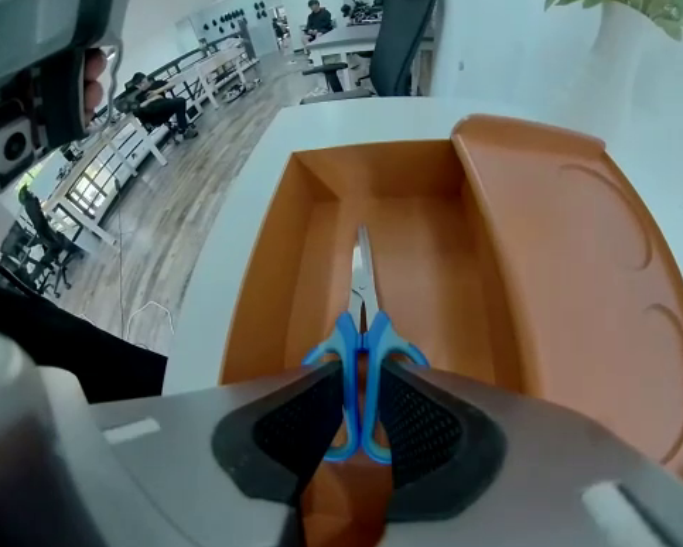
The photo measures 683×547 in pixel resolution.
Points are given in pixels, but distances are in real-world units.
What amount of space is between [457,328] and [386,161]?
0.439 feet

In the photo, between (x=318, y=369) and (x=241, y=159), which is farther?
(x=241, y=159)

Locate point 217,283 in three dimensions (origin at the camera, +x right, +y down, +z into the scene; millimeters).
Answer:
(-106, 9, 172)

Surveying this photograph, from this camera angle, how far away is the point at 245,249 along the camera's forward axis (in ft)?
0.595

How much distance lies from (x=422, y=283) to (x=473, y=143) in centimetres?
10.1

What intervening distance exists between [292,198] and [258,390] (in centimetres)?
13.8

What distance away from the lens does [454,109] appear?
233 mm

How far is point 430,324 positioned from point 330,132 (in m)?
0.260

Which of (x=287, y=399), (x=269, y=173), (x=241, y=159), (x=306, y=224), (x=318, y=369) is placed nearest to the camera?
(x=287, y=399)

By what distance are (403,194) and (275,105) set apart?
2938mm

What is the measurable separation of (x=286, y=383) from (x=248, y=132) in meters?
2.560

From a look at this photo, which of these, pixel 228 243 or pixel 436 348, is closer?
pixel 436 348

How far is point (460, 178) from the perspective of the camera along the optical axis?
14.7cm

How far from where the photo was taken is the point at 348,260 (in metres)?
0.165

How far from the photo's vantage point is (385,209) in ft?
0.581

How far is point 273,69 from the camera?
3.195 meters

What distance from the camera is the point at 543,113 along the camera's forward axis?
207 mm

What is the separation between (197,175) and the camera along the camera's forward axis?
1705 millimetres

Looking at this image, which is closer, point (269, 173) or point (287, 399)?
point (287, 399)

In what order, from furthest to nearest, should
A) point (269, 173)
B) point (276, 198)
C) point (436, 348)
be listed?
point (269, 173)
point (276, 198)
point (436, 348)

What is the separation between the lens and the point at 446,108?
0.238m

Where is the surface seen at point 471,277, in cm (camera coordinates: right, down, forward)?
(9.3, 0.4, 13.6)

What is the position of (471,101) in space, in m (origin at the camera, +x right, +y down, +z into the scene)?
(0.204, -0.279, 0.242)
